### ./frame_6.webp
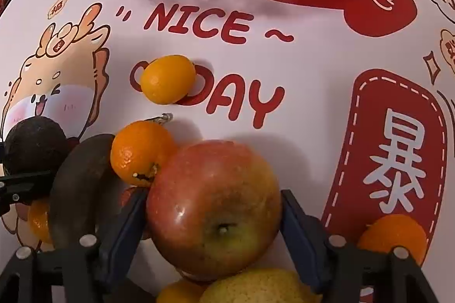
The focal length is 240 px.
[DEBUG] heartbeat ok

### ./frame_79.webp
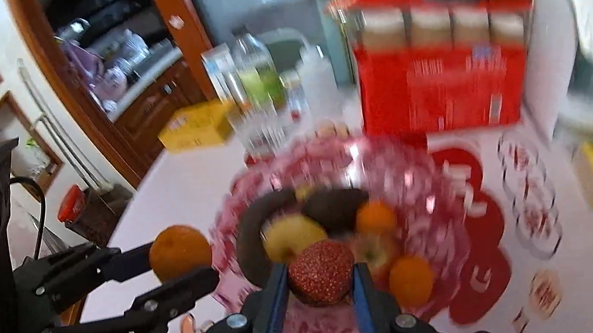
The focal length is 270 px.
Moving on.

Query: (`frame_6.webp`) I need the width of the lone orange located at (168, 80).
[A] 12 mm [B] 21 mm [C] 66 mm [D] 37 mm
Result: D
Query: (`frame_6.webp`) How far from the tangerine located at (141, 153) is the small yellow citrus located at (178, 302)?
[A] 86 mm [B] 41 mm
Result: A
